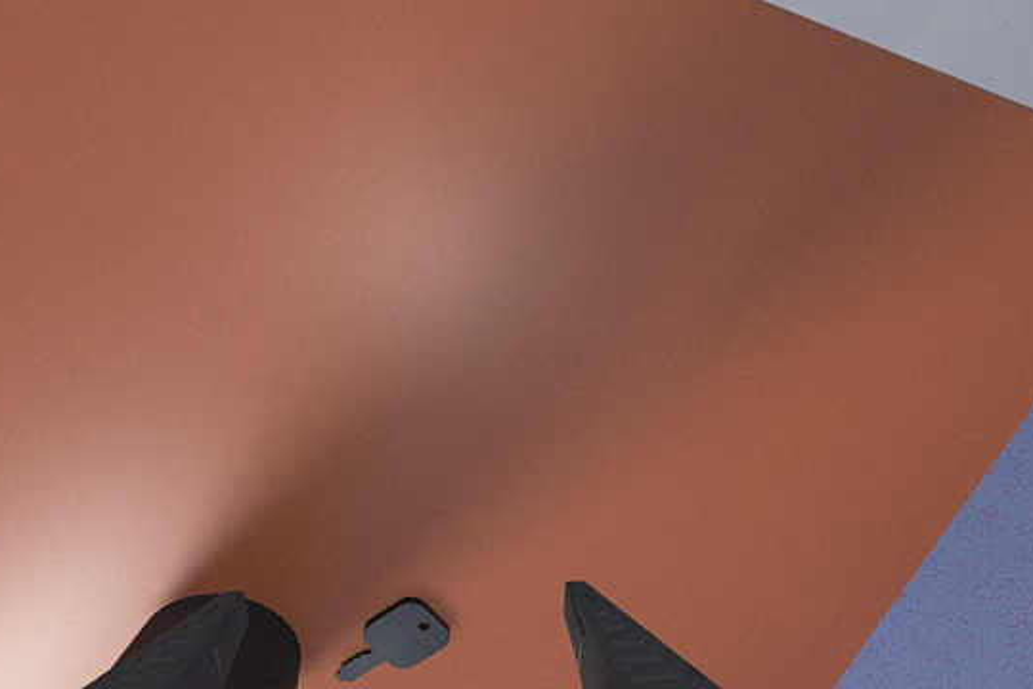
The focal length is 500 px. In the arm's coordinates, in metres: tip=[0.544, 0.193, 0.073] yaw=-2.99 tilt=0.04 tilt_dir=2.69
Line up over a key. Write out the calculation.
Key: at (398, 638)
Where the gripper would land: (411, 500)
Offset right in the image ≈ -0.007 m
Offset up in the image ≈ -0.057 m
Image right, in the arm's axes = (cos(yaw), sin(yaw)) = (cos(-2.99), sin(-2.99)) = (-0.989, -0.151)
Image up, in the arm's axes = (-sin(yaw), cos(yaw)) = (0.151, -0.989)
Move = offset right × image right + offset up × image up = -0.007 × (-0.989, -0.151) + (-0.057) × (0.151, -0.989) = (-0.002, 0.057) m
New position = tip + move = (0.544, 0.193) + (-0.002, 0.057) = (0.542, 0.250) m
Distance to move = √((-0.002)² + 0.057²) = 0.057 m
Lined up before moving (within 0.02 m)? 0.057 ≥ 0.02, so no
